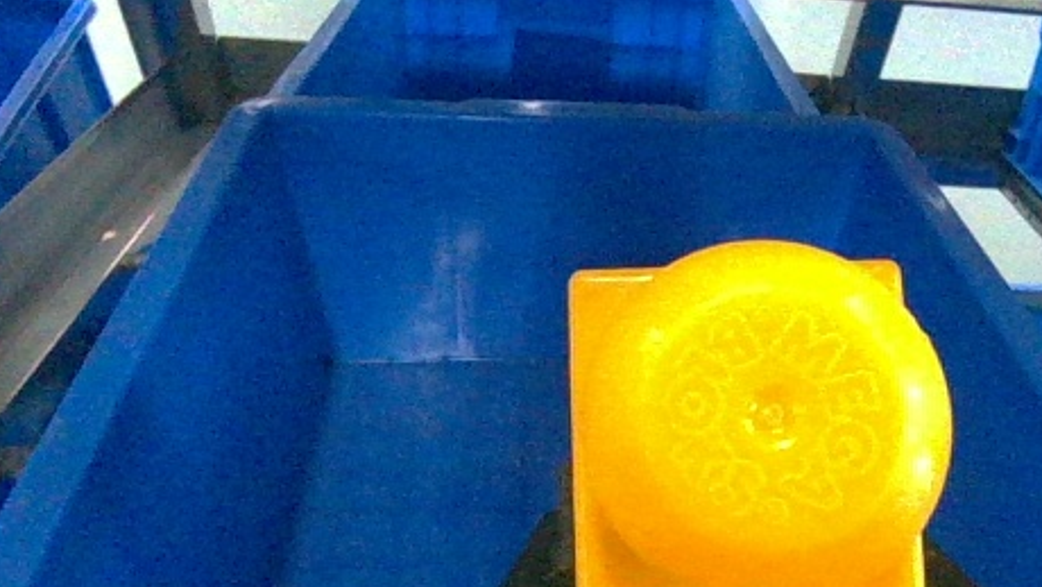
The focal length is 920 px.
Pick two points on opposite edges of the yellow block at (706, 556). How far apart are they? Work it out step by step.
Real size ≈ 2.8 cm
Edges: (575, 559), (923, 552)
Size in pixels = √((923 − 575)² + (559 − 552)²) = 348 px
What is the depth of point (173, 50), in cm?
84.1
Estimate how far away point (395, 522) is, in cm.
49.0
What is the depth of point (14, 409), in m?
0.594
